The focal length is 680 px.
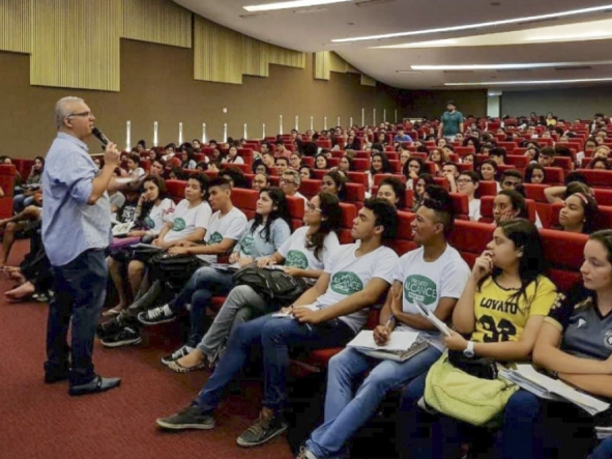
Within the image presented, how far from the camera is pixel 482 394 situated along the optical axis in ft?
7.01

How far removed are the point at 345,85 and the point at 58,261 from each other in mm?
19806

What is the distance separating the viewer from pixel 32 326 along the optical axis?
4387 mm

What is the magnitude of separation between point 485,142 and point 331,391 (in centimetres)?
752

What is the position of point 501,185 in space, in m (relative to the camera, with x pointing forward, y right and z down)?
(5.14, 1.48, -0.33)

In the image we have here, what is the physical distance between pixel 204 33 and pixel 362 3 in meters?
4.20

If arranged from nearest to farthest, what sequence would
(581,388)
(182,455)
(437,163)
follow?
(581,388) < (182,455) < (437,163)

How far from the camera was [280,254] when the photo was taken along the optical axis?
3.67 meters

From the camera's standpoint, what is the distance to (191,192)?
4.47 metres

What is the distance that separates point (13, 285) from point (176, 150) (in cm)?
592

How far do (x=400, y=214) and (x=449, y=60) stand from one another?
56.9 feet

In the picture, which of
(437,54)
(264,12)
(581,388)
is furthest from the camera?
(437,54)

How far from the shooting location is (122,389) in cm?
336

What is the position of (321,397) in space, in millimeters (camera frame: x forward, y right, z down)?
(2859, 65, 705)

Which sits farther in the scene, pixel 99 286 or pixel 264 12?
pixel 264 12

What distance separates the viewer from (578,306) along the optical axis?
7.38ft

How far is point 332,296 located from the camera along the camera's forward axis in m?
3.04

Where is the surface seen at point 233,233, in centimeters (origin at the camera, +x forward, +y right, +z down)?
(412, -44, 3)

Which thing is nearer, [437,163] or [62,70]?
[437,163]

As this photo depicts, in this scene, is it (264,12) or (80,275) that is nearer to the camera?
(80,275)

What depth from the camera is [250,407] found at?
315 cm

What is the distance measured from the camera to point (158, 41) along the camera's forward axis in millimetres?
13218

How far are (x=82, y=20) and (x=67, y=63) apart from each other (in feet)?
2.63
